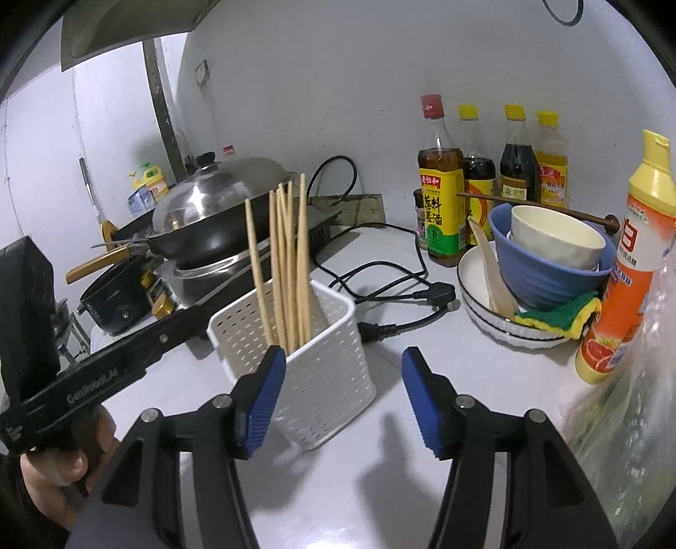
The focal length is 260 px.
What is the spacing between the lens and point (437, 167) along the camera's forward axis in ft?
1.029

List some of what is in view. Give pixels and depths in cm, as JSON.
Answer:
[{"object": "white perforated plastic utensil holder", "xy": [321, 372], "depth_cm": 16.8}]

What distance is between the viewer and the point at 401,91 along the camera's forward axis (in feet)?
1.232

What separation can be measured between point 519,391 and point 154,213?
61.5 centimetres

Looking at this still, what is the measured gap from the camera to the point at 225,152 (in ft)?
2.102

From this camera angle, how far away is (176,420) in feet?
0.214

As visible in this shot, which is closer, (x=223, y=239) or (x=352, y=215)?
(x=223, y=239)

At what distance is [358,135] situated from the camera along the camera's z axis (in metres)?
0.486

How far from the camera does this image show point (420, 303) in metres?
0.340

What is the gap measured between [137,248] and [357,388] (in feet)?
1.560

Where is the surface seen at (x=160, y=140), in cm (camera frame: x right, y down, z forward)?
(-87.3, -68.4, 87.7)

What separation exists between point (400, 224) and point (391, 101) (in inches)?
10.64

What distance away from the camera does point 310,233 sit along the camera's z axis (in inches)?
18.00

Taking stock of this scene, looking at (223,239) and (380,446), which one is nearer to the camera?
(380,446)

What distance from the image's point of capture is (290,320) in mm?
214

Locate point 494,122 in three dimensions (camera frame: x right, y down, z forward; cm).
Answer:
(25.1, -26.4, 31.2)

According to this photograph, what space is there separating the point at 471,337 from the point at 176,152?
1221 mm
